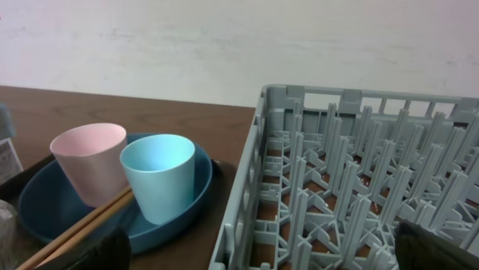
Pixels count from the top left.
**Which way should the camera pan to bring the dark-blue plate seen at (53, 208) to the centre of the view, left or right?**
Left.

**Would light from a torch held at the pink cup seen at (79, 158) have to travel left or right across the picture to reach the light-blue cup seen at (158, 157)?**
Right.

**If I nudge the light-blue cup seen at (158, 157) horizontally to increase its separation from the gripper, does it move left or right?**
Left.

